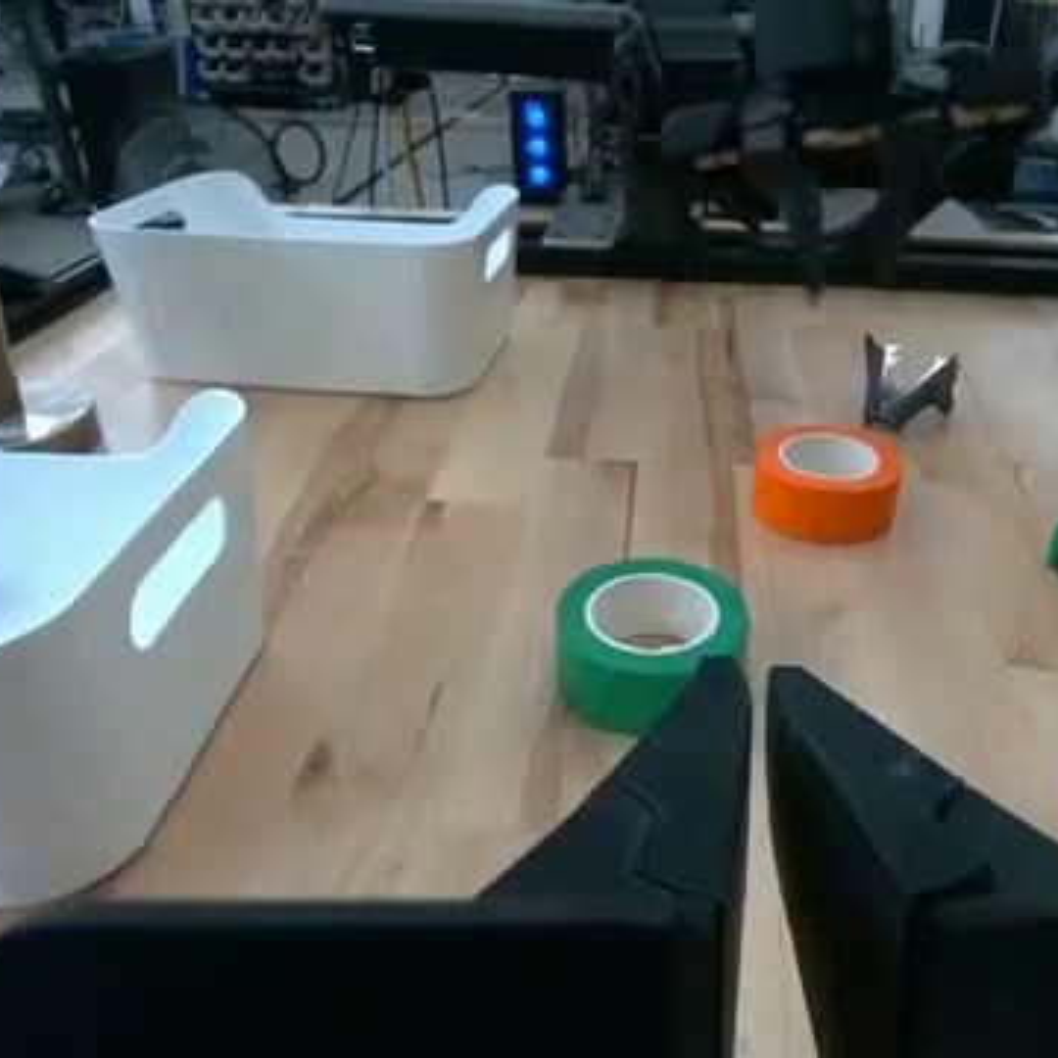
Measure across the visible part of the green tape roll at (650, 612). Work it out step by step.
True span ≈ 5.7 cm
Edges: (556, 646), (745, 646)
Span in the image = 745 - 556 = 189 px
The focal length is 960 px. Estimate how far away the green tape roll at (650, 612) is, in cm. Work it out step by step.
Distance = focal length · true span / span in the image = 960 · 5.7 / 189 = 29.0 cm
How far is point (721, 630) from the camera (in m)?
0.296
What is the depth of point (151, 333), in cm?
48.7
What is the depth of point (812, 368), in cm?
55.0
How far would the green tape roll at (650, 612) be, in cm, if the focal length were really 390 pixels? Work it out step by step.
Distance = focal length · true span / span in the image = 390 · 5.7 / 189 = 11.8 cm
